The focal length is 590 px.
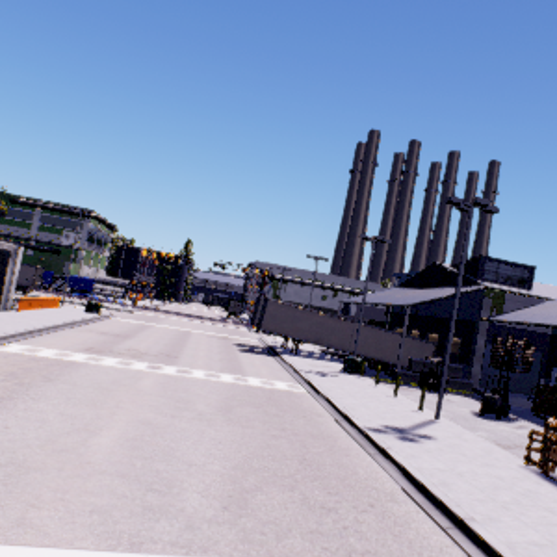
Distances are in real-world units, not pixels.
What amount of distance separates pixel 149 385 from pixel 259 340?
38601 mm

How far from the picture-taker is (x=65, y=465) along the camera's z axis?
13.3 meters

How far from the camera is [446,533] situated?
11772 millimetres

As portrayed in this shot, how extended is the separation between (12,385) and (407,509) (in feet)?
46.3

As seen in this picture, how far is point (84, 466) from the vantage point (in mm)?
13327

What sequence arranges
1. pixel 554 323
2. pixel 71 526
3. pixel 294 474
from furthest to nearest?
pixel 554 323
pixel 294 474
pixel 71 526

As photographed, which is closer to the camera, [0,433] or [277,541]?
[277,541]

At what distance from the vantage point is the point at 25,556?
29.3ft

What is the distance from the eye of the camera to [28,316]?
4558 centimetres

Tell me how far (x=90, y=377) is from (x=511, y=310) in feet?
102

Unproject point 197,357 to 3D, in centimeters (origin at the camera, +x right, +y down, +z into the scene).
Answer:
(-472, 508, 3845)

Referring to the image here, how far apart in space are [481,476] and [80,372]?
55.3ft

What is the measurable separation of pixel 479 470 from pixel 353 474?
13.7ft

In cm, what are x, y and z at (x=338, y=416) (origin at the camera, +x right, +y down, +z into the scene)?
(259, 564, 2374)

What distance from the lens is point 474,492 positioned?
14.3 m

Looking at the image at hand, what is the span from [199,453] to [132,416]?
13.2ft

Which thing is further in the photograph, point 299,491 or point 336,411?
point 336,411

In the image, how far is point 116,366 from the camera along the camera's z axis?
95.0 feet

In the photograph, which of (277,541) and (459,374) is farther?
(459,374)

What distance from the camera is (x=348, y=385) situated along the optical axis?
33.6 metres

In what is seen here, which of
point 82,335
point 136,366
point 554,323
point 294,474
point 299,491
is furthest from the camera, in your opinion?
point 82,335

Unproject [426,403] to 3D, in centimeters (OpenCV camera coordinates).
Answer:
(830, 700, 3173)

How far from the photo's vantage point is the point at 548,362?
4314cm
